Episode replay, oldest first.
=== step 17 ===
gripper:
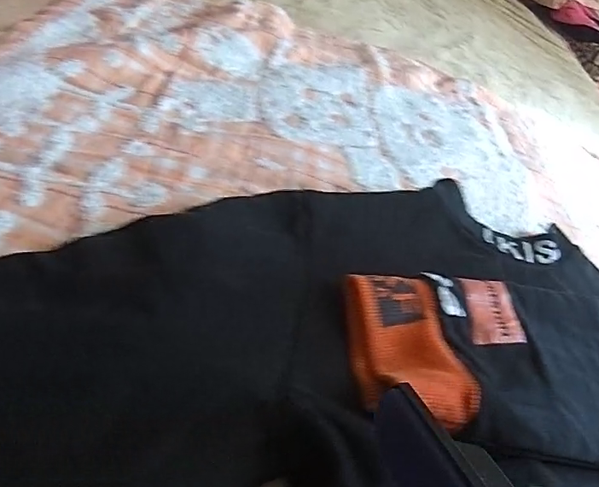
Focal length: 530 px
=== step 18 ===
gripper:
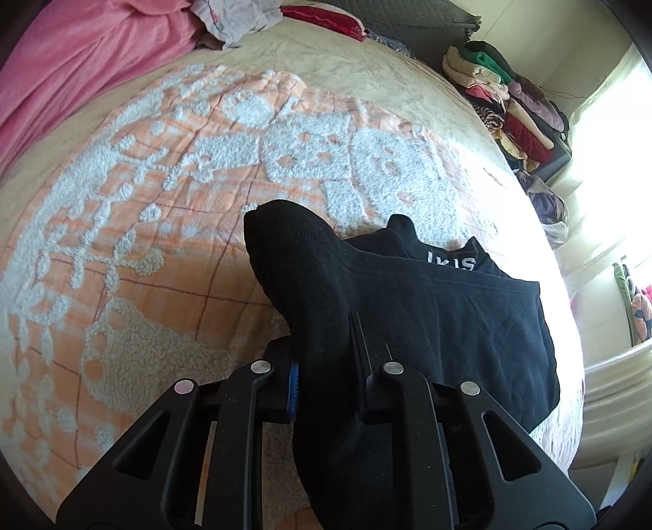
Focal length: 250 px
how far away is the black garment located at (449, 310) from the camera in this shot 19.0 cm
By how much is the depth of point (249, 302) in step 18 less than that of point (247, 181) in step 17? 16.5 cm
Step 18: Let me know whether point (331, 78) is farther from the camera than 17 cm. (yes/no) Yes
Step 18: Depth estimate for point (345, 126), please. 31.5 cm
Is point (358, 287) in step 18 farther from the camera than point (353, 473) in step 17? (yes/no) No
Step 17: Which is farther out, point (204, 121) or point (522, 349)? Point (204, 121)
